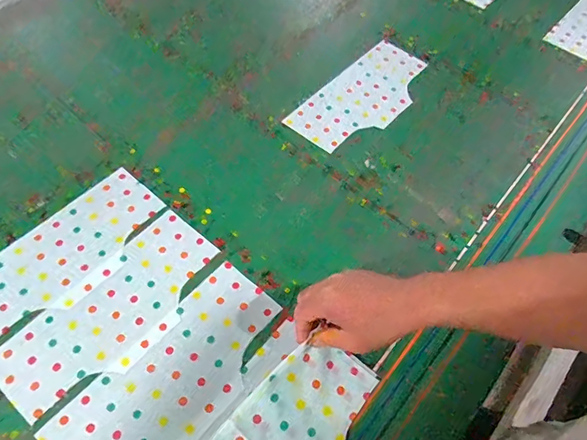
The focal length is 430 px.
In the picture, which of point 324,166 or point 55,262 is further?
point 324,166

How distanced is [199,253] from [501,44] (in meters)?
0.750

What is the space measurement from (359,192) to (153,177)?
1.050 feet

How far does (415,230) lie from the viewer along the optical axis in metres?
0.616

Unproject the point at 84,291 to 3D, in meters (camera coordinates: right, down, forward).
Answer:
(-0.272, 0.095, 0.570)

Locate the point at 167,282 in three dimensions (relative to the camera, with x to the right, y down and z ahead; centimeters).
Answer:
(-16.6, 8.5, 57.4)

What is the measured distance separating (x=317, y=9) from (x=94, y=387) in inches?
34.66

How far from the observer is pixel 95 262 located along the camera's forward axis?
1.945 feet

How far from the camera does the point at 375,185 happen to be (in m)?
0.654

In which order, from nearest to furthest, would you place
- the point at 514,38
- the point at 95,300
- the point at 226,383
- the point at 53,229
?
the point at 226,383 < the point at 95,300 < the point at 53,229 < the point at 514,38

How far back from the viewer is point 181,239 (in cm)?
61.0

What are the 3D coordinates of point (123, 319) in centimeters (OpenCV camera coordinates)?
(-21.5, 12.8, 54.9)

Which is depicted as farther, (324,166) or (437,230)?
(324,166)

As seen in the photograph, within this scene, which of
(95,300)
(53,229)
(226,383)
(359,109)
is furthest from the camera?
(359,109)

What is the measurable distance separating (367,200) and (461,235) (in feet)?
0.479

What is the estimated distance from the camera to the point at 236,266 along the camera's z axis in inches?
23.13

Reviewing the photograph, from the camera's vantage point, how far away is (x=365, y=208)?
0.639m

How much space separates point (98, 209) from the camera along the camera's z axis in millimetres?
643

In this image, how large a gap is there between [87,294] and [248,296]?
0.209 m

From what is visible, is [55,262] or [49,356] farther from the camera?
[55,262]

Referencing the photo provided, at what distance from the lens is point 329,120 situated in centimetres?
73.2

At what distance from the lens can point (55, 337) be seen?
1.761 ft

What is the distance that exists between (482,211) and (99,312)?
554 millimetres
